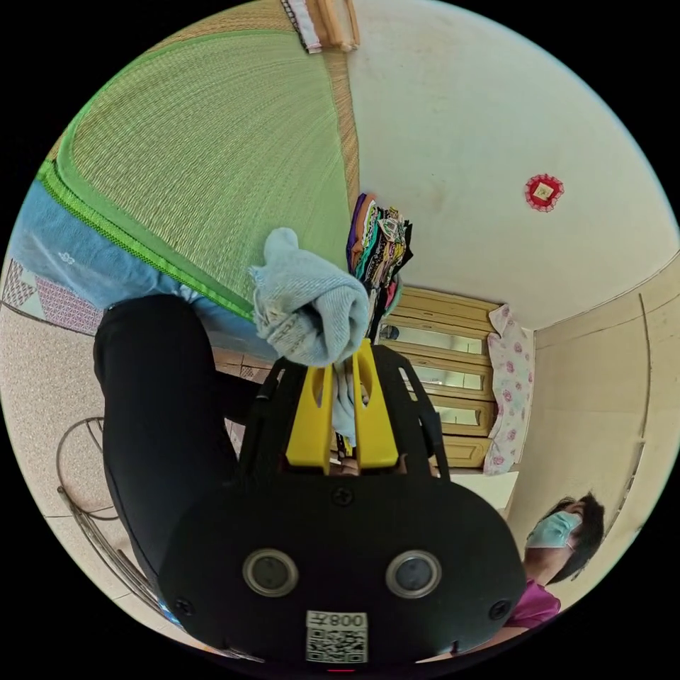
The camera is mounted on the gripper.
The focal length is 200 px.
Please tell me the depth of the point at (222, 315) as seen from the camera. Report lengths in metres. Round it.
It's 0.33 metres away.

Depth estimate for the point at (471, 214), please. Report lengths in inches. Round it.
Estimated at 45 inches.

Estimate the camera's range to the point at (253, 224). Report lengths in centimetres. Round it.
Roughly 33 centimetres from the viewpoint.

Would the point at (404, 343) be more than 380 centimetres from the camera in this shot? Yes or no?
No

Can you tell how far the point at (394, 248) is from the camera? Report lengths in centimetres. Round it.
It's 116 centimetres away.

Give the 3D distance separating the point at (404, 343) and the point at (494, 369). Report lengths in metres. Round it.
Best guess: 1.21 metres.

